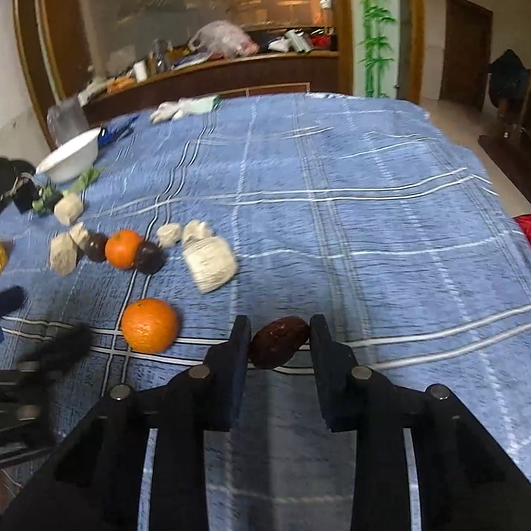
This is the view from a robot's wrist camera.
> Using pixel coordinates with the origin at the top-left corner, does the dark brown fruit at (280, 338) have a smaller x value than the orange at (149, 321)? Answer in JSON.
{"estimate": "no"}
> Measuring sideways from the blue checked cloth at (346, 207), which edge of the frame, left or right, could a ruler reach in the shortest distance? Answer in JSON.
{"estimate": "right"}
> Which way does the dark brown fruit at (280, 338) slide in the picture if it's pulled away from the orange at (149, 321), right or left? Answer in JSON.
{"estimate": "right"}
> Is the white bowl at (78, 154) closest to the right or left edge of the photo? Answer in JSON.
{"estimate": "left"}
